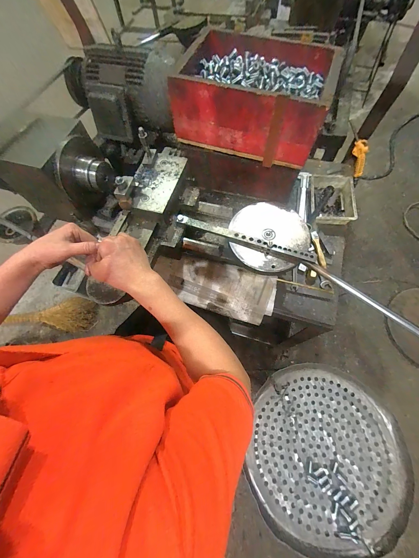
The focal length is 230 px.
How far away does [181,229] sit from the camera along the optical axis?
1.862 feet

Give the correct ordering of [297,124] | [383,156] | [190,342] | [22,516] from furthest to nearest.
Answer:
1. [383,156]
2. [297,124]
3. [190,342]
4. [22,516]

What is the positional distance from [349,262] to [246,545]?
1515mm

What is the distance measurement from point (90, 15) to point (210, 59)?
56.9 cm

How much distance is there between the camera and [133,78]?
637mm

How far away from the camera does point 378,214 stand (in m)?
1.60

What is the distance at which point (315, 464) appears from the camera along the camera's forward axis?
570mm

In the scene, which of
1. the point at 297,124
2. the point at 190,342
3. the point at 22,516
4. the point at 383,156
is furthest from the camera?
the point at 383,156

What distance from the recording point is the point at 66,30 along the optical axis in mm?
847

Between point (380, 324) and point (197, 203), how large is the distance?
49.35 inches

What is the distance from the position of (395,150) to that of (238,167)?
6.479 ft

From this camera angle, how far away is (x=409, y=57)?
1.792 feet

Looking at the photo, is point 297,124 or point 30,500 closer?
point 30,500

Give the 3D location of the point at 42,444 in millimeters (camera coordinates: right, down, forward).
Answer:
(-116, 115, 157)

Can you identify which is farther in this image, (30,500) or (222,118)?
(222,118)

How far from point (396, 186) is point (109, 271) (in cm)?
215.1

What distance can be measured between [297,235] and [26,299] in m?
1.71

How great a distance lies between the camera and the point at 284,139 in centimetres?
53.7

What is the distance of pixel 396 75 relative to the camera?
0.58 metres

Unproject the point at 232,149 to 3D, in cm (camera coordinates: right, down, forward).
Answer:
(6.2, -34.9, 61.0)

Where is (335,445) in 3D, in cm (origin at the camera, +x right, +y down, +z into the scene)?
(32.4, 42.7, 58.2)

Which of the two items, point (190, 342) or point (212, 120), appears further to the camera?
point (212, 120)

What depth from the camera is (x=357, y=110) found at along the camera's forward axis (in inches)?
79.86
